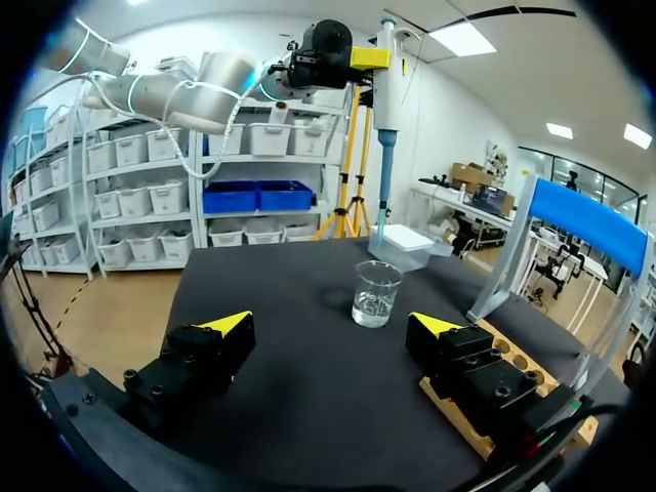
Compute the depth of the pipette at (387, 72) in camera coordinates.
Depth: 165 mm.

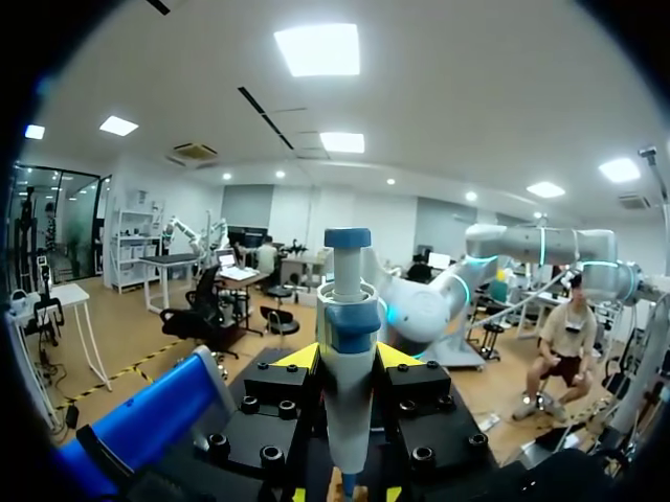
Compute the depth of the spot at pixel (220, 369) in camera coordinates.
Depth: 1435 mm.

